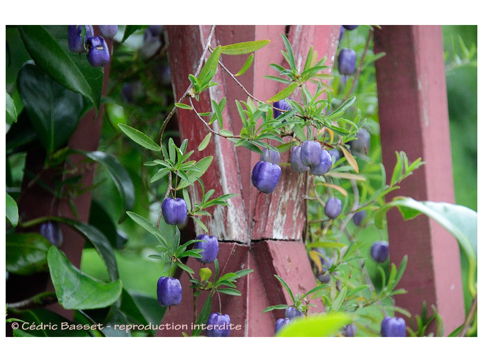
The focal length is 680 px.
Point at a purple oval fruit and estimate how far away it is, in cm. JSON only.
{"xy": [265, 176], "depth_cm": 43.1}
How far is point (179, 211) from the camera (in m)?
0.418
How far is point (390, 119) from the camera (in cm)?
60.0
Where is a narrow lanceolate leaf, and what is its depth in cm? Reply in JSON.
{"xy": [62, 60], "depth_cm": 50.0}
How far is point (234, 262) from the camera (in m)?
0.467
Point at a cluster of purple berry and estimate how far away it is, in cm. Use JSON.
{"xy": [91, 42], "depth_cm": 46.5}
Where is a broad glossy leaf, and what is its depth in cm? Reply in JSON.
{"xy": [49, 107], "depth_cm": 55.3}
